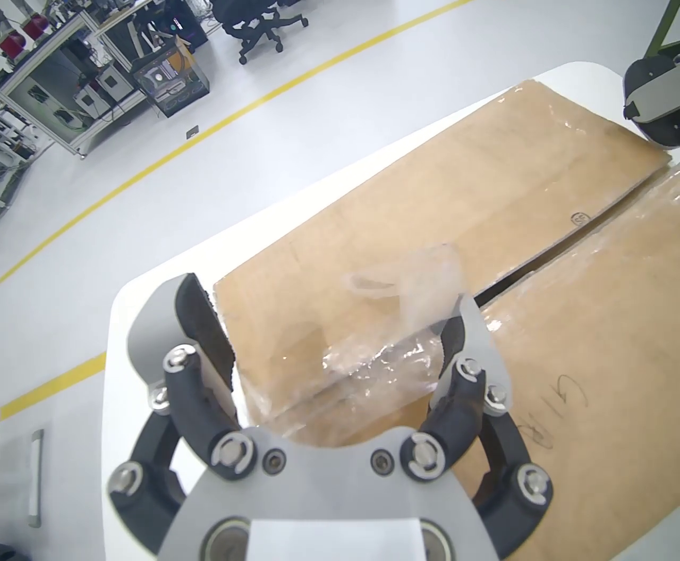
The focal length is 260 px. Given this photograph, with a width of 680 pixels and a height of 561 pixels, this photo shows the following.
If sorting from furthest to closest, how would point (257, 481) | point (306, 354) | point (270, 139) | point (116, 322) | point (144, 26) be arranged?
point (144, 26) > point (270, 139) > point (116, 322) > point (306, 354) > point (257, 481)

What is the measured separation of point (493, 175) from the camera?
0.551ft

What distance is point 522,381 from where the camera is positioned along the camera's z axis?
0.124 meters

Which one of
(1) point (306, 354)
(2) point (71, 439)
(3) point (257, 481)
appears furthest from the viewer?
(2) point (71, 439)

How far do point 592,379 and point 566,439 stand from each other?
31 mm

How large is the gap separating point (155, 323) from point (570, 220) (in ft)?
0.693

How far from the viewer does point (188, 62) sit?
78.88 inches

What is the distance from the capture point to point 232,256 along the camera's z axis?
43.9cm

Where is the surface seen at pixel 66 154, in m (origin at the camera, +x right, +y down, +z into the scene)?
(-3.163, -1.541, 2.764)

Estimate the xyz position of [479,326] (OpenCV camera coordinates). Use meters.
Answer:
(0.061, 0.018, 0.102)

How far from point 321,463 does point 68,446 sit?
1836mm

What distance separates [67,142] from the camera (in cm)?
234.5

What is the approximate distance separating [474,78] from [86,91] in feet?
10.785

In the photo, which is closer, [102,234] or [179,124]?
[102,234]

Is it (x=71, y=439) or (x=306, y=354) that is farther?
(x=71, y=439)

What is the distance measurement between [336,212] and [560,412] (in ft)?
0.588

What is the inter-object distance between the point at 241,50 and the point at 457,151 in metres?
2.943

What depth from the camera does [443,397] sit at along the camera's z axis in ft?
0.270

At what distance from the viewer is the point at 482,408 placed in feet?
0.244

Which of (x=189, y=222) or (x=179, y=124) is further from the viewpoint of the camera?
(x=179, y=124)

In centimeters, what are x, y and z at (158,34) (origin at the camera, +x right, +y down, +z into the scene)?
(-153.4, -222.1, 204.2)

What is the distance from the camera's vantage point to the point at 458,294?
116 millimetres

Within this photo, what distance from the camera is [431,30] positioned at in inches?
62.61
